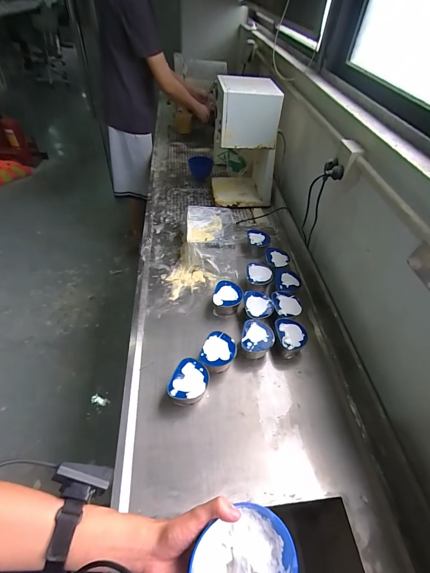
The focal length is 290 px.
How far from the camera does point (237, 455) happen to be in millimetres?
648

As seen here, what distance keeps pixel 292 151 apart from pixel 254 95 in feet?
0.86

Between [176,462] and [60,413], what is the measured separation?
3.764ft

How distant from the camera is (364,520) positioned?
575 mm

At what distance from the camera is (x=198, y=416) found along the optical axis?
0.71 metres

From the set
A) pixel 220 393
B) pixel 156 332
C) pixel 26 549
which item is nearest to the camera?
pixel 26 549

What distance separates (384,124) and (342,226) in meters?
0.28

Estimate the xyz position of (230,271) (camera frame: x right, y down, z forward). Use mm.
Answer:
(59, -51, 1062)

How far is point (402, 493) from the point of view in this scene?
1.862 feet

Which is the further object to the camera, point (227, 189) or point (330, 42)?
point (227, 189)

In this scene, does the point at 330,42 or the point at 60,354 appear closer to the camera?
the point at 330,42

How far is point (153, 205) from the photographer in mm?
1385

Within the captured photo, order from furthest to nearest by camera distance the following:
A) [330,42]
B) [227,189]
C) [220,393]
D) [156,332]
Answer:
[227,189], [330,42], [156,332], [220,393]

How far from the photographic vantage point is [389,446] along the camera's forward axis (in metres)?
0.62

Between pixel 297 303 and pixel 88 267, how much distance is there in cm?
176.1

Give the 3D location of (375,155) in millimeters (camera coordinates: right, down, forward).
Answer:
(405, -328, 737)

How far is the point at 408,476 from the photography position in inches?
22.41

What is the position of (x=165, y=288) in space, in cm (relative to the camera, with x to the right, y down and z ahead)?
(-16.6, 0.9, 101.1)

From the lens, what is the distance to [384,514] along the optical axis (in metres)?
0.58

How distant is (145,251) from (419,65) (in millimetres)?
1234

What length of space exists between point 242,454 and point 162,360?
319 mm

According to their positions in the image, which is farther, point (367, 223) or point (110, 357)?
point (110, 357)

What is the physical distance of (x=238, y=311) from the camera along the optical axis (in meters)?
0.94
